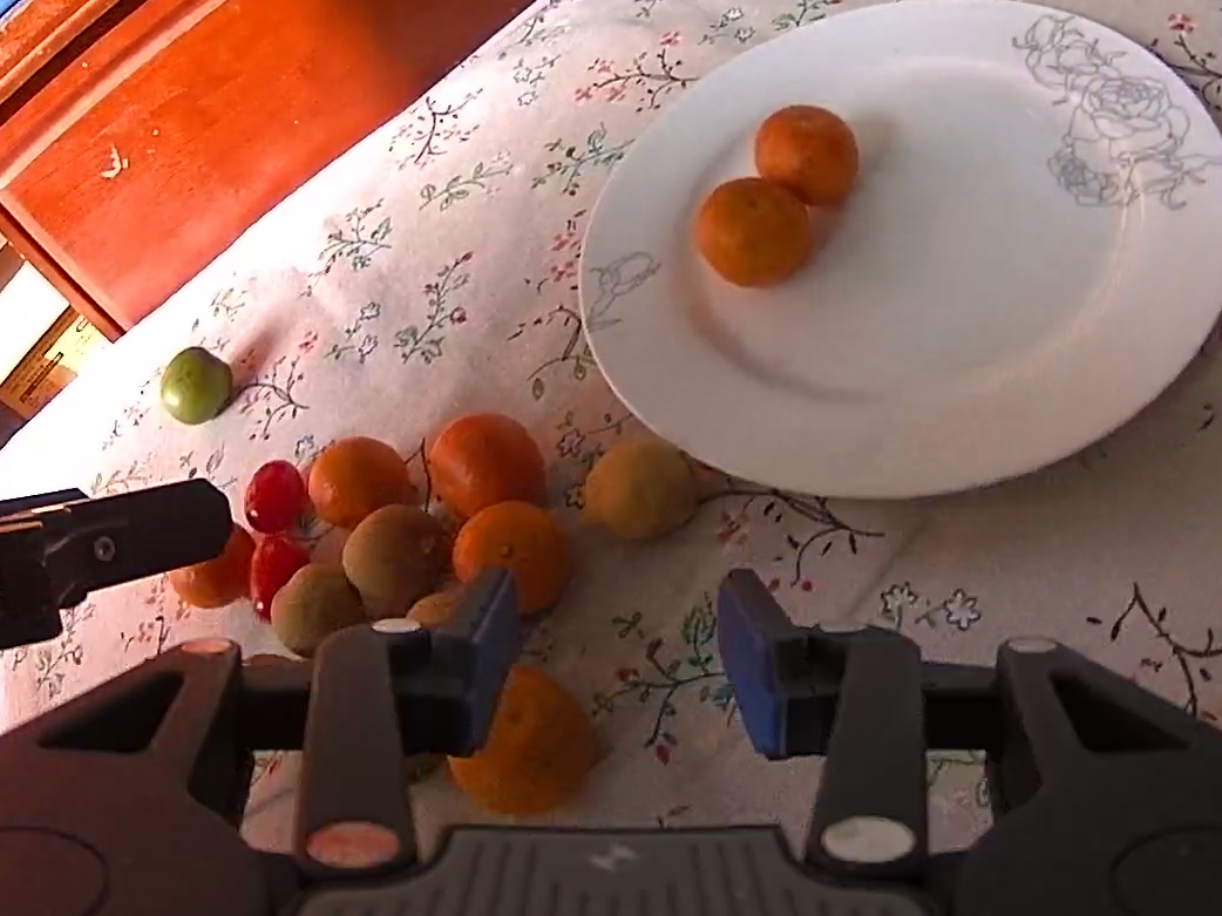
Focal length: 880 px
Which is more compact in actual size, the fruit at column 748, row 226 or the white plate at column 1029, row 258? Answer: The fruit.
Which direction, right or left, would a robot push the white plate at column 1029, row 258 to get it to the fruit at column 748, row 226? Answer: Left.
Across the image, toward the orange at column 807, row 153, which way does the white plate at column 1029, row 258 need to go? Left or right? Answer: Left.
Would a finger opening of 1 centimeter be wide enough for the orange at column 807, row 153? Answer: No.
